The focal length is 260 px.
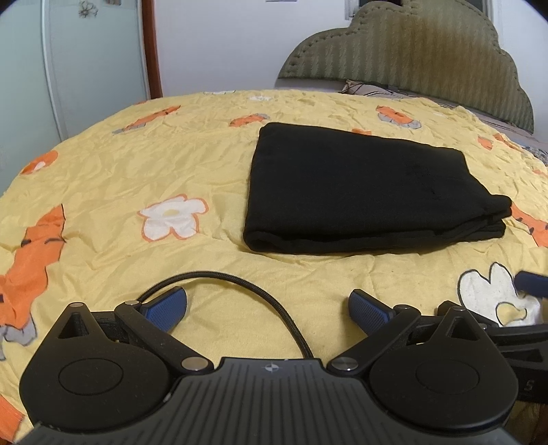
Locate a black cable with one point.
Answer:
[263, 292]

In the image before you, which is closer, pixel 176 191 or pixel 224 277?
pixel 224 277

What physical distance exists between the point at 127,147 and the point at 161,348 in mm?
396

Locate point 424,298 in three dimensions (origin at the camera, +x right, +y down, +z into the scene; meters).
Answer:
(0.104, 0.048, 0.144)

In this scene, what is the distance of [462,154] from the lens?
265 millimetres

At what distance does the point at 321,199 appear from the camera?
0.633 feet

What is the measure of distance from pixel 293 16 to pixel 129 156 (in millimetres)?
1292

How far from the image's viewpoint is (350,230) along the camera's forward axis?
0.168 metres

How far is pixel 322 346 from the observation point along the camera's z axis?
0.124 meters

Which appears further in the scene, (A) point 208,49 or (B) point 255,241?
(A) point 208,49

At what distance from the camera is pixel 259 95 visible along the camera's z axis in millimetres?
650

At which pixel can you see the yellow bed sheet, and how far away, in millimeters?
(136,170), 290 millimeters

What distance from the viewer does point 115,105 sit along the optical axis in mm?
960

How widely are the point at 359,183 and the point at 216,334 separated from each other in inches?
6.75

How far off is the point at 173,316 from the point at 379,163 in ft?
0.792

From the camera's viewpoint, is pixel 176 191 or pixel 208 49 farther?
pixel 208 49

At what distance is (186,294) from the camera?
0.490 feet

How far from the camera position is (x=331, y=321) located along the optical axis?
0.444 ft

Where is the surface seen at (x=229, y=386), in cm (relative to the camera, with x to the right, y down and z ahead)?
(-1.0, 3.7, 5.1)
